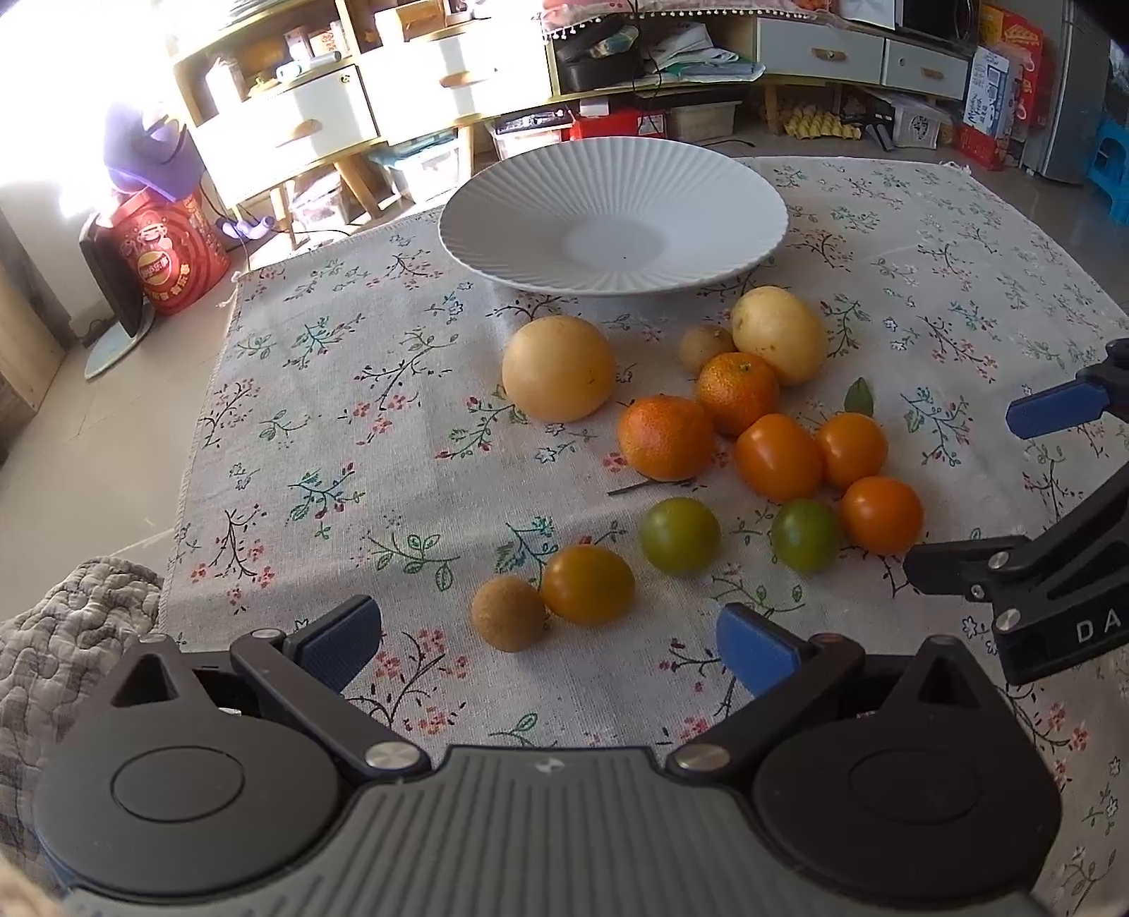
Prompt: Is it the empty white ribbed plate or the amber tomato that's farther from the camera? Reply in plain English.
Response: Of the empty white ribbed plate and the amber tomato, the more remote from the camera is the empty white ribbed plate.

Prompt: Give the depth of the fuzzy brown round fruit relative to the camera. Measure in cm. A rough figure will do. Reply in plain English.
Response: The fuzzy brown round fruit sits 17 centimetres from the camera.

Prompt: Does the fuzzy brown round fruit fit in 1 centimetre of space side to side?
Response: no

